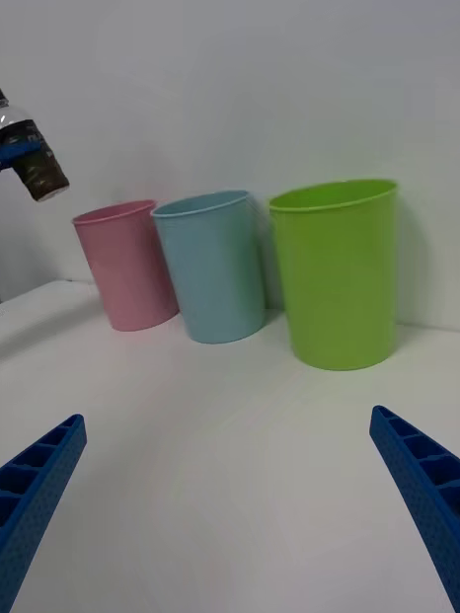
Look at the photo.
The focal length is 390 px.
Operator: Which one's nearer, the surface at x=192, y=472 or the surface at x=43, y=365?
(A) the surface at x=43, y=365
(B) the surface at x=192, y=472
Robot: (B)
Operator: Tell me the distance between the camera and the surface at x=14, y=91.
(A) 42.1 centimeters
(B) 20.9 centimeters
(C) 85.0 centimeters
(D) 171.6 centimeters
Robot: (C)
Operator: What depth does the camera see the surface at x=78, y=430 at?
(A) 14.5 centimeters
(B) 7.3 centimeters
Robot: (A)
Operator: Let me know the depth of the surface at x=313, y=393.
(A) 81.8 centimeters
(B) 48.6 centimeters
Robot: (B)
